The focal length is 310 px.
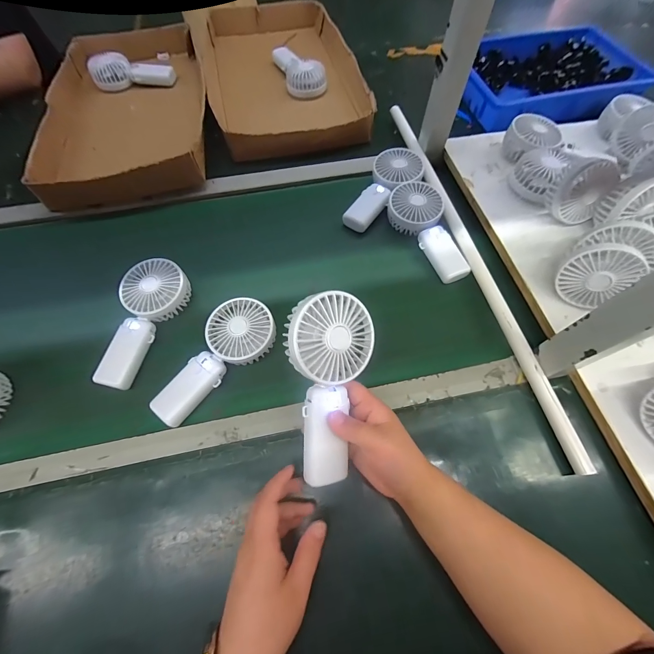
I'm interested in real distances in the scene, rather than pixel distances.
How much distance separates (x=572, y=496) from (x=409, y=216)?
0.42 meters

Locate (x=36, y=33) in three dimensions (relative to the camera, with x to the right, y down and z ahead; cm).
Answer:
(-75.4, -76.3, 81.0)

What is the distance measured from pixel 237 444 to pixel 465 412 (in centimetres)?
28.0

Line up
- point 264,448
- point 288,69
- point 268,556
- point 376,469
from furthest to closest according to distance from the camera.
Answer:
point 288,69 > point 264,448 > point 376,469 > point 268,556

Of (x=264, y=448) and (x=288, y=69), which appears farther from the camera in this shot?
(x=288, y=69)

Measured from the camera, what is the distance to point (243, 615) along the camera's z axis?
23.2cm

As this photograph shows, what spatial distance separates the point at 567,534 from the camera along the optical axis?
335 millimetres

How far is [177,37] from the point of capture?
756mm

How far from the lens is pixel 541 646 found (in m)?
0.25

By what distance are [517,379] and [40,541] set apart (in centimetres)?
57.4

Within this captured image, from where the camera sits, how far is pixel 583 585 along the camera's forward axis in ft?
0.87

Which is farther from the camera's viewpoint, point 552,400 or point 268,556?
point 552,400

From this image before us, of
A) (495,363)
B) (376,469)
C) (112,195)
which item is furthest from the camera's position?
(112,195)

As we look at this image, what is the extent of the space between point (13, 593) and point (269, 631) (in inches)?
11.44

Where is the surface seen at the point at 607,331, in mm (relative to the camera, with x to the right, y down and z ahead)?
(269, 4, 299)

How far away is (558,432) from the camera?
1.195 feet

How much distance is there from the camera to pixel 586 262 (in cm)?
37.9

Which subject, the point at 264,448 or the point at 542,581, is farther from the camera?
the point at 264,448

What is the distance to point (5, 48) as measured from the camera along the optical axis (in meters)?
0.63

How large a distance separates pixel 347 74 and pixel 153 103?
436 mm

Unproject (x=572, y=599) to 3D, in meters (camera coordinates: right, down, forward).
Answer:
(0.198, 0.220, 0.252)

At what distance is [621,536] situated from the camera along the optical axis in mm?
331

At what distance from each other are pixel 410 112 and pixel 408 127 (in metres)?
0.11
